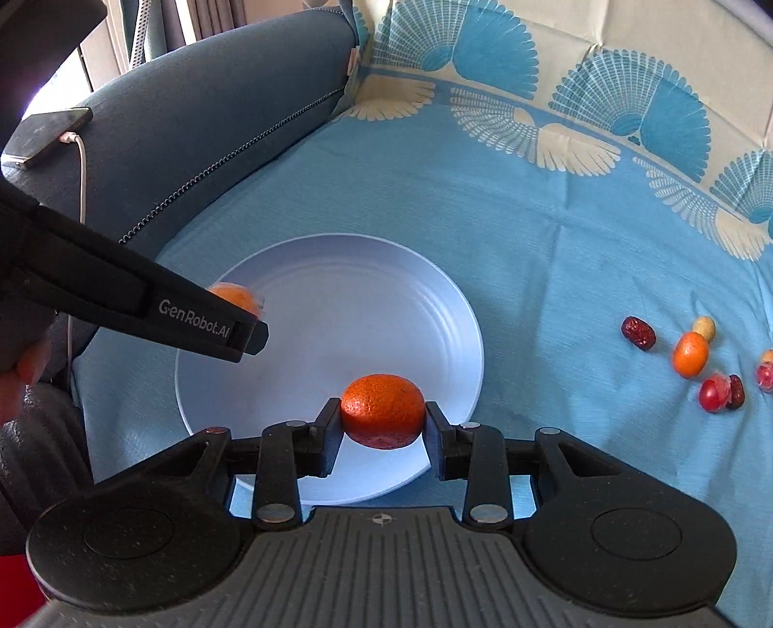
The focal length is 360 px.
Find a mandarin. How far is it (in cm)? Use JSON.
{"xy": [383, 416], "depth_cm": 12.0}
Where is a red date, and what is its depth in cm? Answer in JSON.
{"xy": [637, 333], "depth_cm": 22.7}
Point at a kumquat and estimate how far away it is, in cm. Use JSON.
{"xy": [690, 354], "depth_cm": 20.2}
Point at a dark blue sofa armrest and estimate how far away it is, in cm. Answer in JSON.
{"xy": [193, 121], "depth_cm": 27.3}
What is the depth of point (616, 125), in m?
0.38
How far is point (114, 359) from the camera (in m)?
0.21
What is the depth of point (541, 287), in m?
0.27
